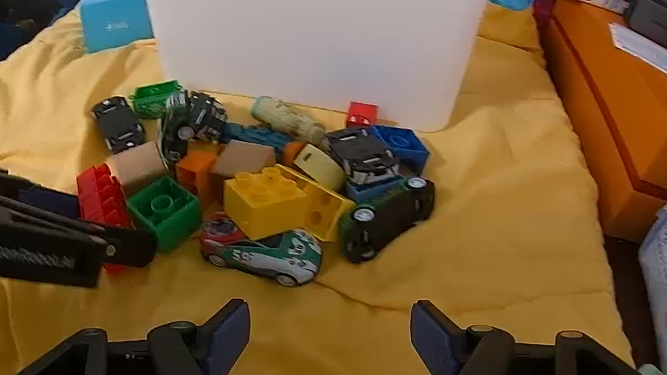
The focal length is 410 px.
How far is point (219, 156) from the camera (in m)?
0.232
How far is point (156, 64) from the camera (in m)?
0.347
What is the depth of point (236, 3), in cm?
24.7
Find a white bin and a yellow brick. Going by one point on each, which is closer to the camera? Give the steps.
White bin: at (329, 6), depth ≈ 23.7 cm
Yellow brick: at (265, 203), depth ≈ 19.5 cm
Depths: 19.5 < 23.7
Closer to the camera: yellow brick
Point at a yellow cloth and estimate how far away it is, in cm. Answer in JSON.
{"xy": [507, 253], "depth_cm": 21.9}
